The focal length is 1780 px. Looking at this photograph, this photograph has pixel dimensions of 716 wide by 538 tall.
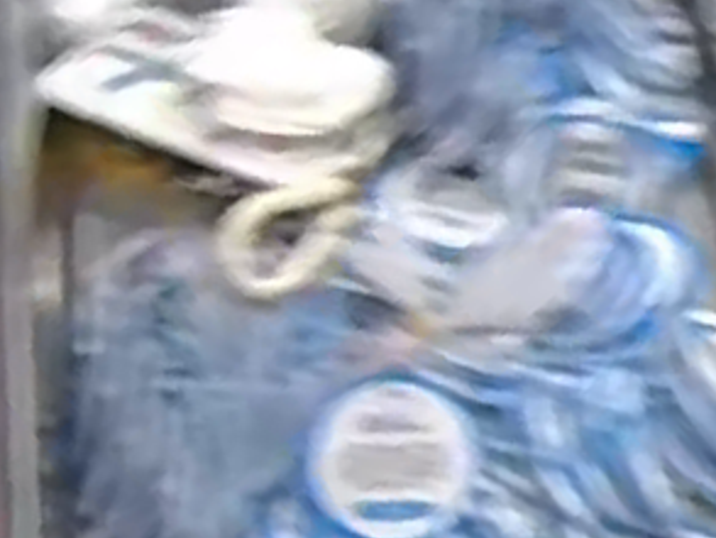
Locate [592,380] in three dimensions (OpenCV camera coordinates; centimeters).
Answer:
(7.0, 3.3, 52.9)

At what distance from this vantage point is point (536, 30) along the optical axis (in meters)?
0.599

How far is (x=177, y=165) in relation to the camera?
603 millimetres

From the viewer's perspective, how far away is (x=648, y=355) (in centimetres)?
52.9

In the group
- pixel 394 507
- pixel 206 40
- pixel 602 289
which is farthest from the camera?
pixel 206 40

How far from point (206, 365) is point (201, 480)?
0.130 ft

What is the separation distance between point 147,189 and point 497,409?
0.158 m

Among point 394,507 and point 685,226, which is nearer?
point 394,507

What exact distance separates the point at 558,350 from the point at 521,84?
0.101 meters

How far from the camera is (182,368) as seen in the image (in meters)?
0.518

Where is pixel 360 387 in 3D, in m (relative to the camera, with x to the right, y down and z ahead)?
(0.001, 0.033, 0.503)

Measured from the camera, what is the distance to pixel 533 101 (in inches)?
22.92

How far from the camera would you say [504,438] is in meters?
0.517

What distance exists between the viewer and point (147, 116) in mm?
597

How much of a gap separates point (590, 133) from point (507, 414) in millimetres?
109

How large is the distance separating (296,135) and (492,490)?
0.146m

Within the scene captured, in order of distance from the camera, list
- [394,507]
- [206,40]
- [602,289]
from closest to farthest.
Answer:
[394,507], [602,289], [206,40]

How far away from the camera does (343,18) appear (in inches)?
24.43

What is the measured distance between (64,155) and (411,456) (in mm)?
177

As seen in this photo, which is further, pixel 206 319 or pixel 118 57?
pixel 118 57

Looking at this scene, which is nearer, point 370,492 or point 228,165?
point 370,492

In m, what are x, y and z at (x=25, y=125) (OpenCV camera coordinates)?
(-0.110, -0.047, 0.596)

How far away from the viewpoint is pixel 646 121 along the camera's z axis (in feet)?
1.915
